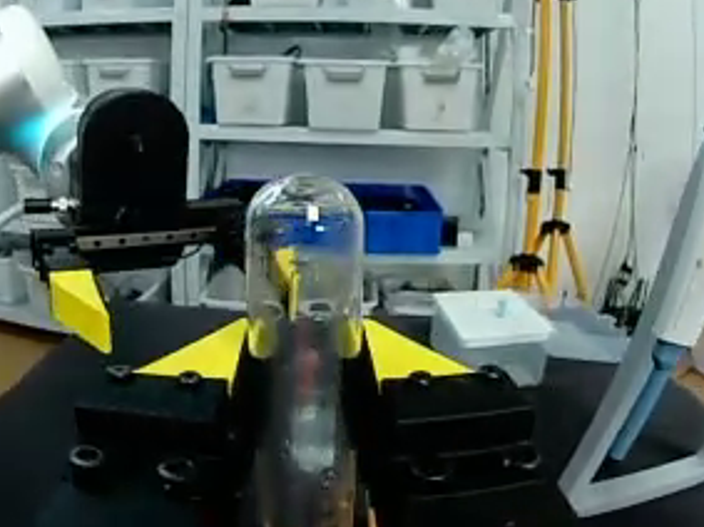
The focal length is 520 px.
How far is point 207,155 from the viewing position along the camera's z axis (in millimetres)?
1958

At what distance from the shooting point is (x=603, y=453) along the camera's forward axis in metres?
0.313

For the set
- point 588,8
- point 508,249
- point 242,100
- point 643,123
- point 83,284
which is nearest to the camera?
point 83,284

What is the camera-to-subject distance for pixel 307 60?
62.31 inches

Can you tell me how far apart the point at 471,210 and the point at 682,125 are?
1.265 meters

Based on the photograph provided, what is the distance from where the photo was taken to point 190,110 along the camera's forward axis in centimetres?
171.0

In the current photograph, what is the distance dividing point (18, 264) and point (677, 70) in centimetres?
327.2

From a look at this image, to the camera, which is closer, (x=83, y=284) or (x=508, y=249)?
(x=83, y=284)

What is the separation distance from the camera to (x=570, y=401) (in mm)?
492

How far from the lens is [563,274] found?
2.386 m

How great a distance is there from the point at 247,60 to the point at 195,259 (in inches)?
29.56

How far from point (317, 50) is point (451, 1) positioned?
0.629 m

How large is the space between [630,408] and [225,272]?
202.0 centimetres

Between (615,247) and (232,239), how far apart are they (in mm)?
2551

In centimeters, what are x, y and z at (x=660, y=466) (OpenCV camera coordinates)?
(24.7, 18.0, 35.2)

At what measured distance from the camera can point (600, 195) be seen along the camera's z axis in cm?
236.7

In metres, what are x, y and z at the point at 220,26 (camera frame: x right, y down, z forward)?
(-0.478, -0.849, 1.715)

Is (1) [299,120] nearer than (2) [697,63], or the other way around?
(1) [299,120]

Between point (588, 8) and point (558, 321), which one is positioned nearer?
point (558, 321)

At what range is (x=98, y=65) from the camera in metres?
1.678

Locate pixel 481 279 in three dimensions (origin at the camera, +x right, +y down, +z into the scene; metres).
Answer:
(0.562, 0.085, 2.257)

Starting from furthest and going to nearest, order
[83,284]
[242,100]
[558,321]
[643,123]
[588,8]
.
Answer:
1. [643,123]
2. [588,8]
3. [242,100]
4. [558,321]
5. [83,284]

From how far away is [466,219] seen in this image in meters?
2.289
